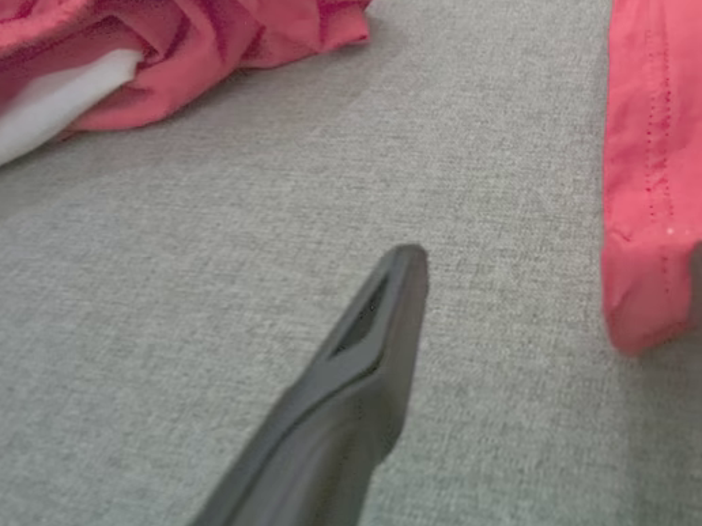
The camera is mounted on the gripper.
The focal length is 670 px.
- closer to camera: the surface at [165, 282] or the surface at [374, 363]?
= surface at [374, 363]
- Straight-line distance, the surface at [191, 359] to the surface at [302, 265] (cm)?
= 3.2
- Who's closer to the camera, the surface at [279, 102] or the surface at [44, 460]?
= surface at [44, 460]
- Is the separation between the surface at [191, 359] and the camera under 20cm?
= Yes
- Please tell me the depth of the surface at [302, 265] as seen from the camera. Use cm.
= 17.7
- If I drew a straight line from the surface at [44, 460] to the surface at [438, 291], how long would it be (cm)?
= 8.8
